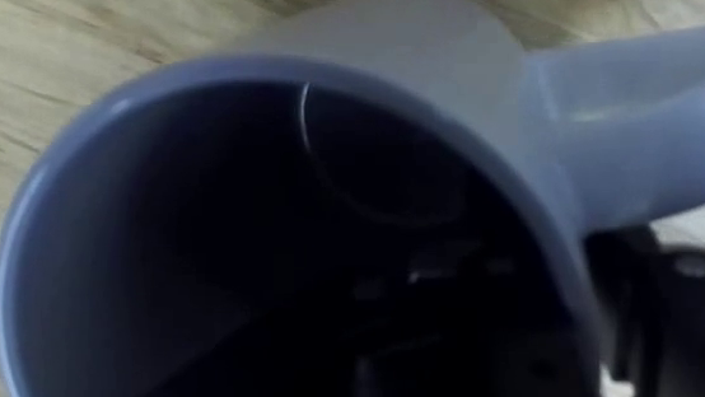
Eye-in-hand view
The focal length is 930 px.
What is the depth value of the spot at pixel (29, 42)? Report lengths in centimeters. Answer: Roughly 26.0 centimeters from the viewpoint.
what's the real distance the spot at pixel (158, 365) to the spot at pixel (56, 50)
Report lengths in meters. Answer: About 0.120 meters, straight-line.
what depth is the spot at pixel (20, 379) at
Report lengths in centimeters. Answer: Its depth is about 14.2 centimeters.
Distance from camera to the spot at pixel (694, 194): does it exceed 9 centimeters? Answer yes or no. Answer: yes
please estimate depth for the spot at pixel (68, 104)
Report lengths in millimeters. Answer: It's about 265 millimeters away.
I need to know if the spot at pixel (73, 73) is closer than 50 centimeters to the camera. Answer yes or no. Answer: yes
